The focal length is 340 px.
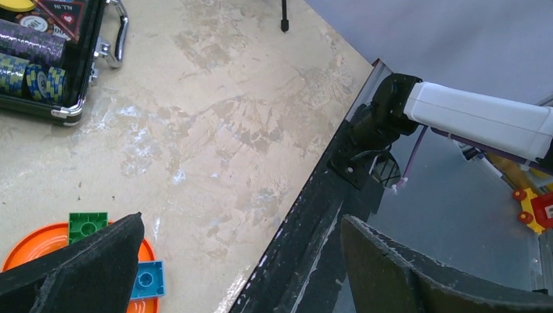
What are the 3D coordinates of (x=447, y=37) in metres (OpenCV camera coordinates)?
(0.355, -0.247, 0.723)

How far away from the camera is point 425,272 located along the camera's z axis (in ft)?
0.272

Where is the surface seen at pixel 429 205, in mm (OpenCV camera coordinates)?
(283, 91, 632)

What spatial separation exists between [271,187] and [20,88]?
1.003 ft

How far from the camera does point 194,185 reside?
406mm

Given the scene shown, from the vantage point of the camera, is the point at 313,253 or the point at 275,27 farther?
the point at 275,27

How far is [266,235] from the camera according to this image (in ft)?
1.396

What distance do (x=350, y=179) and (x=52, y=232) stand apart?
413 mm

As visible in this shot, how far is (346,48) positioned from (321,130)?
0.281 metres

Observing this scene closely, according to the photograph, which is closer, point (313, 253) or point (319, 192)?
point (313, 253)

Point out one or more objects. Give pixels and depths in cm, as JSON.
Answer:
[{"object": "black case", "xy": [79, 111], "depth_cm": 33.6}]

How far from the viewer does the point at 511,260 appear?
688mm

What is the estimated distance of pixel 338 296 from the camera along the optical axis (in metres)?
0.431

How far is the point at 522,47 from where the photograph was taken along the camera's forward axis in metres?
0.674

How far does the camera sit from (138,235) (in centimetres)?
13.7

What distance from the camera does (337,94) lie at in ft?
2.182

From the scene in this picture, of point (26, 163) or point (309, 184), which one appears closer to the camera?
point (26, 163)

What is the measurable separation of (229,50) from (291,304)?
399 mm
